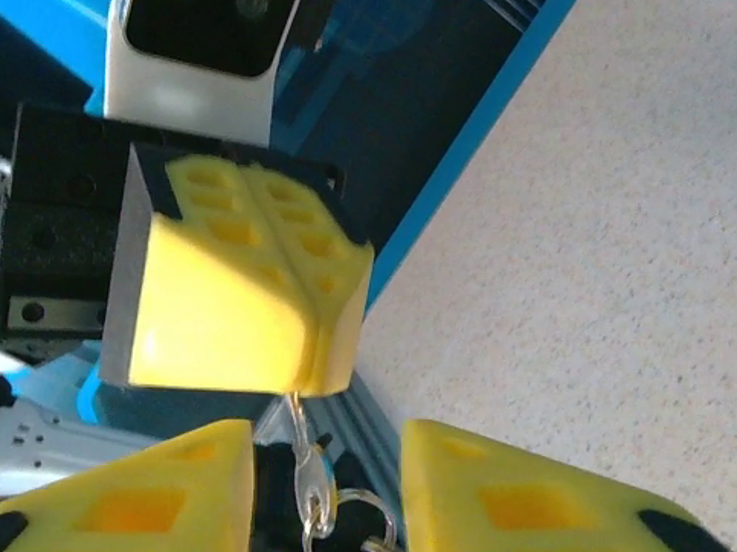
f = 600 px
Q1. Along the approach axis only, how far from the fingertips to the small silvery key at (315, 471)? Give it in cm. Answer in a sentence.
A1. Moving straight along its axis, the tool tip reaches the level of the small silvery key at (315, 471) after 29.0 cm.

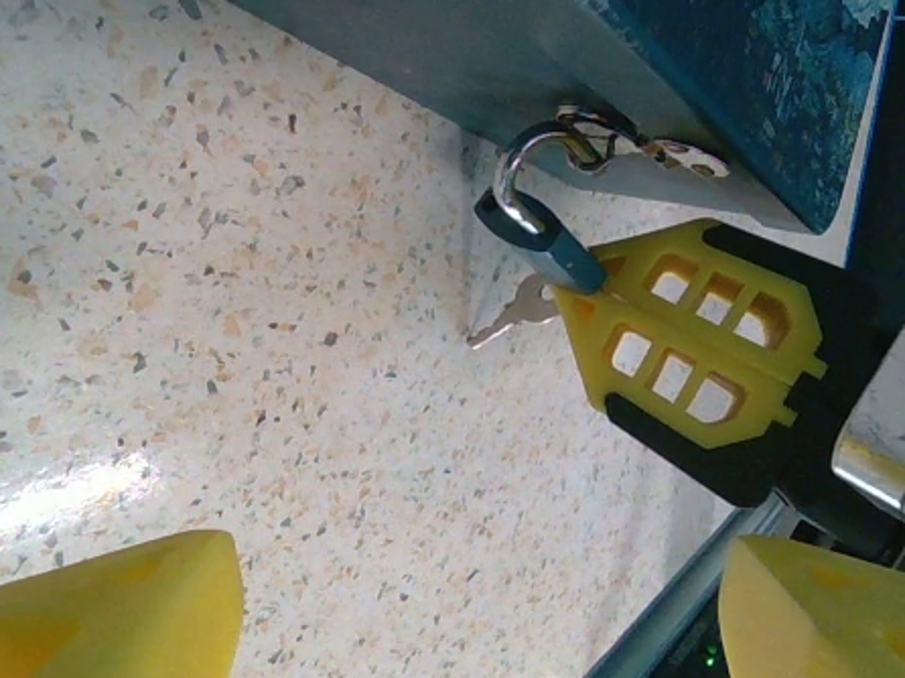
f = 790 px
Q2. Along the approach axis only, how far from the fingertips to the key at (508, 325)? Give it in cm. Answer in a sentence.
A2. Moving straight along its axis, the tool tip reaches the level of the key at (508, 325) after 12.9 cm.

